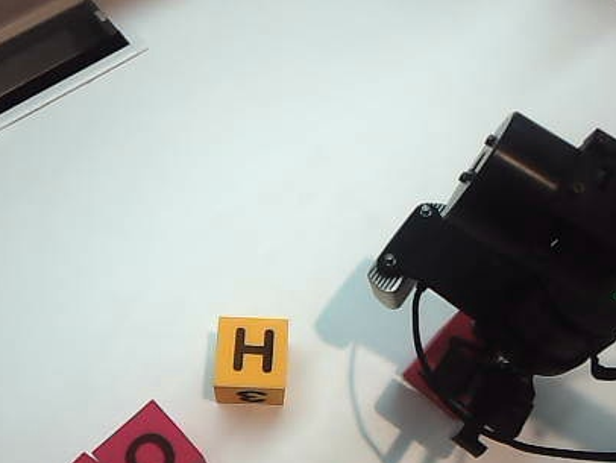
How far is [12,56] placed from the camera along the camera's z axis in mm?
647

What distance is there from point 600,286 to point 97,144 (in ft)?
1.442

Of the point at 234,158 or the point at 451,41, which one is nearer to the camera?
the point at 234,158

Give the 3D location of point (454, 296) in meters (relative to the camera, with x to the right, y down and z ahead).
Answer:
(0.087, 0.039, 0.409)

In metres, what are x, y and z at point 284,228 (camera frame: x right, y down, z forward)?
(-0.020, -0.002, 0.578)

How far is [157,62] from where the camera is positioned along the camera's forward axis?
651mm

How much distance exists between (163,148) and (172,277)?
4.92 inches

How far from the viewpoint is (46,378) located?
20.06 inches

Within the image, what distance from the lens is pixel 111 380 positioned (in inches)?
20.13

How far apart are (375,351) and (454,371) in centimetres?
13.1

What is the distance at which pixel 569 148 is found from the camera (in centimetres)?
31.3

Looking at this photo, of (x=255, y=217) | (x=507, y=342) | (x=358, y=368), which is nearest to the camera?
(x=507, y=342)

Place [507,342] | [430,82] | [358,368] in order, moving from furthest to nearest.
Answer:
[430,82] > [358,368] > [507,342]

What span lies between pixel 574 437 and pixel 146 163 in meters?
0.409

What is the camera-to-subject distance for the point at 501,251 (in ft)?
1.113

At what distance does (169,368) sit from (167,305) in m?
0.051

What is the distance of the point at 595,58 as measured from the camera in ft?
2.227

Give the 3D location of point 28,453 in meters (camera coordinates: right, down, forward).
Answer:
(-0.200, 0.159, 0.484)

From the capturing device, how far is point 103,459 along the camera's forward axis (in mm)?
438

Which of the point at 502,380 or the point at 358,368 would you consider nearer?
the point at 502,380

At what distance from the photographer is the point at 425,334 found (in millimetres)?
540

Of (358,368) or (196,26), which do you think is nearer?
(358,368)

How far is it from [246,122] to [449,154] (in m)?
0.184
